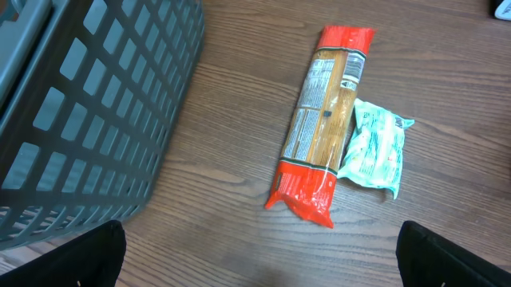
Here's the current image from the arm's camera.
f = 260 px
Which side should I shove the teal packet seen at (371, 167) from, left or right, so it slides out of the frame across the more distant side edge?
right
If you pull the teal packet seen at (371, 167) toward the centre of the photo, on which side of it are you, right or left?
left
